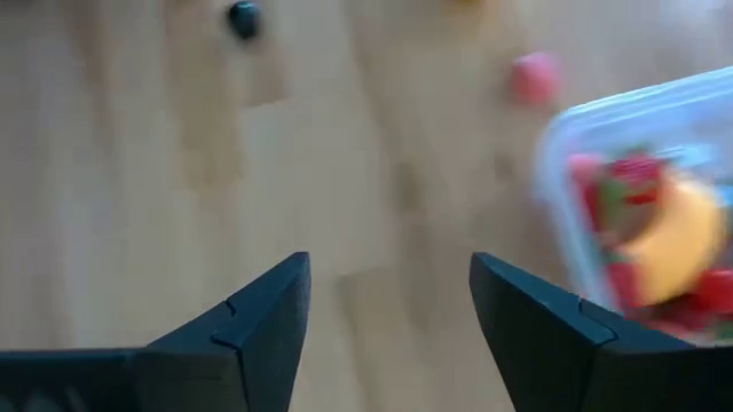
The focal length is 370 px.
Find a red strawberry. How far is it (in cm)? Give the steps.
Location: (714, 291)
Edge pixels: (712, 269), (712, 311)
Size in pixels = 311 - 269 = 42 px
Actual size ≈ 2.3 cm
Distance = focal length · actual size / size in pixels = 370 · 2.3 / 42 = 20.3 cm
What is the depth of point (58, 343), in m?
0.238
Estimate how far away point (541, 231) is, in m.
0.240
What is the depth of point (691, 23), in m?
0.260
